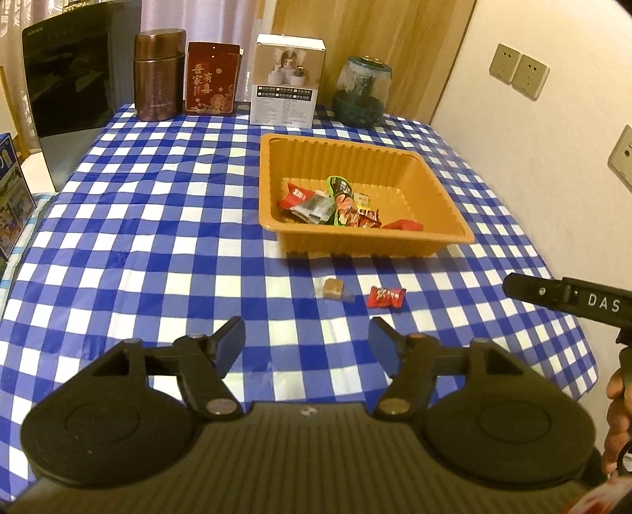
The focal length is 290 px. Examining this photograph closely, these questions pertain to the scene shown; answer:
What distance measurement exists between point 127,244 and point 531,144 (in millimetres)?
735

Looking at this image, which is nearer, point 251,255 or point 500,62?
point 251,255

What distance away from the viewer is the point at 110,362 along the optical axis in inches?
2.81

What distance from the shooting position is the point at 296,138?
0.426 meters

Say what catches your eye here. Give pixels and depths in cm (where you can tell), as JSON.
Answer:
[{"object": "brown canister", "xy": [159, 75], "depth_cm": 45.2}, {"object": "green-lidded glass jar", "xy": [362, 92]}, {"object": "brown caramel", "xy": [334, 287], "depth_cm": 31.8}, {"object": "white box", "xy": [288, 80], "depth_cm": 50.6}, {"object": "red tin", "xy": [213, 79], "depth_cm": 50.4}, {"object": "orange tray", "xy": [367, 241]}]

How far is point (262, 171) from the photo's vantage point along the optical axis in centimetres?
35.0

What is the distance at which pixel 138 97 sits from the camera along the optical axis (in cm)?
47.5

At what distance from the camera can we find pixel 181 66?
18.81 inches

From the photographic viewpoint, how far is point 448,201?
1.266 ft

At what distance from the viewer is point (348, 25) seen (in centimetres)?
53.7

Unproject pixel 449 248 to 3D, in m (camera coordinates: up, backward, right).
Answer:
(0.002, -0.415, 0.217)

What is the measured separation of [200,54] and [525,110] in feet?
2.249

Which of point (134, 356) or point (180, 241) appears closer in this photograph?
point (134, 356)

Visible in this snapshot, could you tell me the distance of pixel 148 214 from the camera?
0.347 meters

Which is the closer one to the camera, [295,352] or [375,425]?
[375,425]

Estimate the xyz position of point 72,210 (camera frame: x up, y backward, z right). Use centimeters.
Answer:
(5.7, -31.9, -33.8)

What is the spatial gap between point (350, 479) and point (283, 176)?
0.444 meters

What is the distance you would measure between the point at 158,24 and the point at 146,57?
3.243ft
